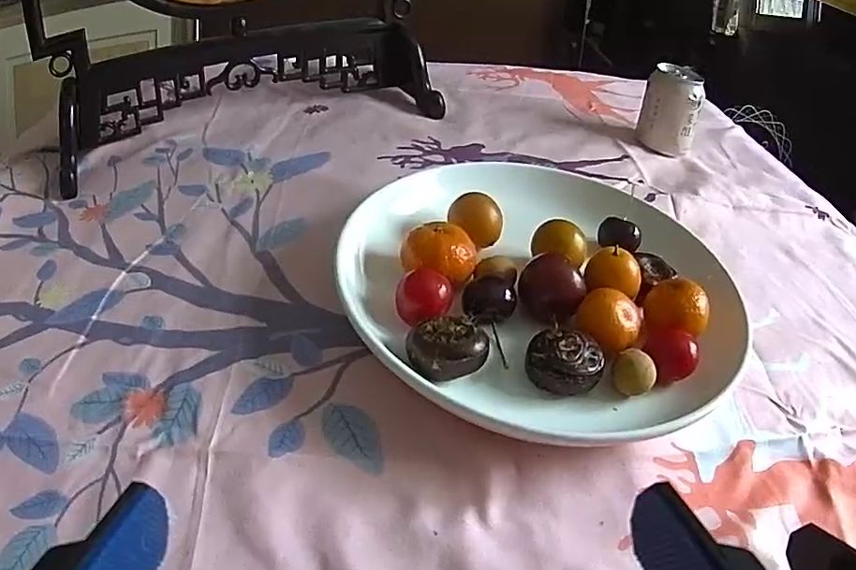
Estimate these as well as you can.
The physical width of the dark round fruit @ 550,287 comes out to 37 millimetres.
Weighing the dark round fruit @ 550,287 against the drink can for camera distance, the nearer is the dark round fruit.
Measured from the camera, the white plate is 292 millimetres away.
